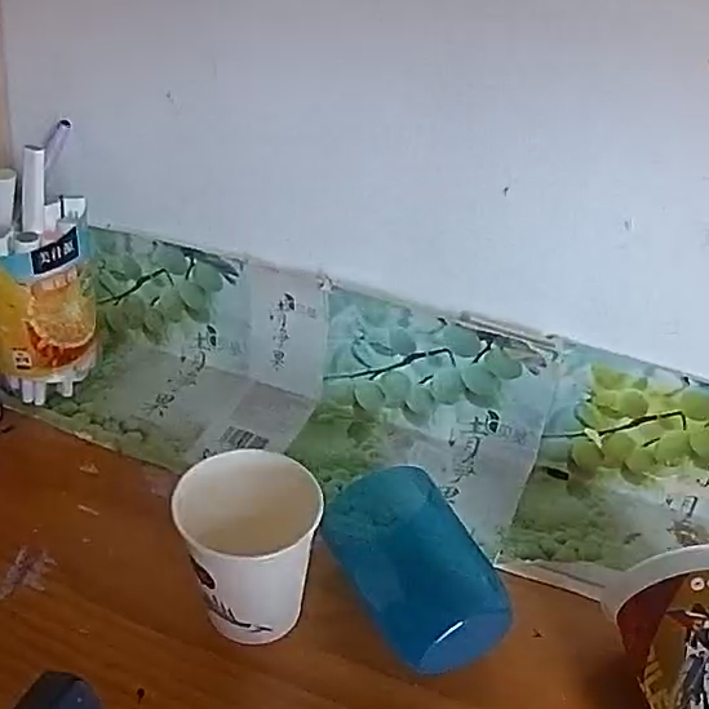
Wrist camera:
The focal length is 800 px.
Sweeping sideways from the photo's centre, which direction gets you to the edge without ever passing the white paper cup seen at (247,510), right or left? Right
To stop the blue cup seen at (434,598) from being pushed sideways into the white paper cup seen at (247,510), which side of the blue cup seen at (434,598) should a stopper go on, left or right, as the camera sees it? Left
